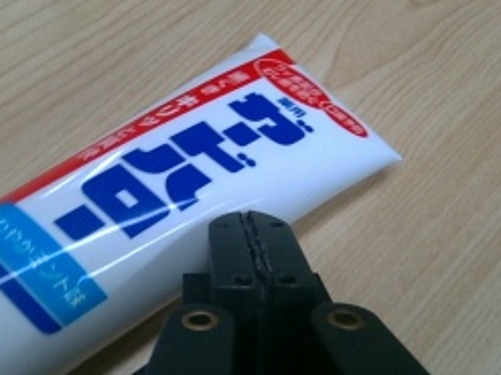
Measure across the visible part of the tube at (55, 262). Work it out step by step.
Physical size ~ 4.5 cm
Opposite edges: (11, 193), (107, 343)
Apparent size = sqrt((107 - 11)**2 + (343 - 193)**2) = 178 px
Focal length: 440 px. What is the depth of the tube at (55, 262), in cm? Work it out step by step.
Distance from the camera = focal length * physical size / apparent size = 440 * 4.5 / 178 = 11.1 cm
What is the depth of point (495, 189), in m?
0.142
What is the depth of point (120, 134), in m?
0.112
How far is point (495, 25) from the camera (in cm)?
16.7
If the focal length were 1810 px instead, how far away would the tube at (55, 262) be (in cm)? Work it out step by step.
Distance from the camera = focal length * physical size / apparent size = 1810 * 4.5 / 178 = 45.8 cm
